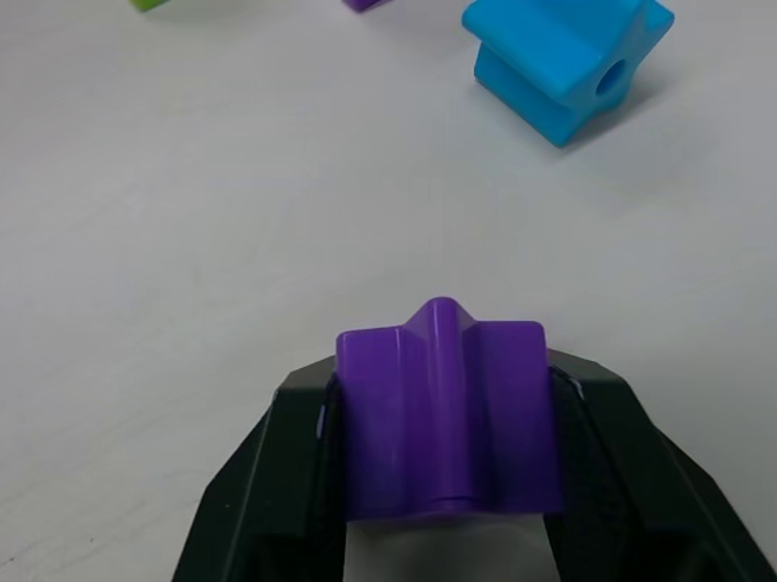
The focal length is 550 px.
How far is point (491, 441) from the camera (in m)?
0.08
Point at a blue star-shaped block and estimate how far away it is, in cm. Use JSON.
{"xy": [560, 59], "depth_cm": 10.8}
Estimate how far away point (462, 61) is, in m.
0.14
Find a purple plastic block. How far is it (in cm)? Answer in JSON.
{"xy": [446, 389], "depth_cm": 7.5}
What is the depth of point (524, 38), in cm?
11.0
